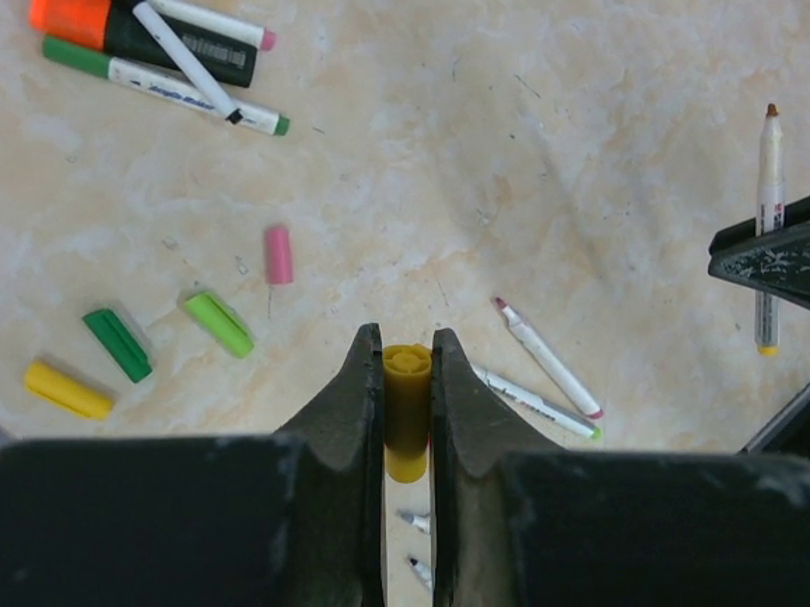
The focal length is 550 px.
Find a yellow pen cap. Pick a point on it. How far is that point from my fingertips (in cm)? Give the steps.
Where the fingertips would meet: at (413, 342), depth ≈ 14.9 cm
Yellow pen cap: at (44, 379), depth ≈ 25.5 cm
Ahead = object depth − fingertip depth = 25.5 − 14.9 = 10.6 cm
Right of the fingertips ≈ -17.4 cm
Down from the fingertips ≈ 3.2 cm
Distance = √(ahead² + right² + down²) = √(10.6² + (-17.4)² + 3.2²) = 20.6 cm
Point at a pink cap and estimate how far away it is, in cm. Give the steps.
Pixel: (280, 267)
Opposite edges: (277, 225), (281, 284)
Span in pixels = √((281 − 277)² + (284 − 225)²) = 59 px
Physical span ≈ 3.2 cm
Distance from the camera = focal length × physical span / span in pixels = 550 × 3.2 / 59 = 29.8 cm
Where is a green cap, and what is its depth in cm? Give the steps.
Pixel: (102, 320)
Opposite edges: (95, 312), (146, 375)
Span in pixels = √((146 − 95)² + (375 − 312)²) = 81 px
Physical span ≈ 3.9 cm
Distance from the camera = focal length × physical span / span in pixels = 550 × 3.9 / 81 = 26.5 cm
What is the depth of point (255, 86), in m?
0.309
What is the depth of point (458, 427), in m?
0.083
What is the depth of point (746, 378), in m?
0.441
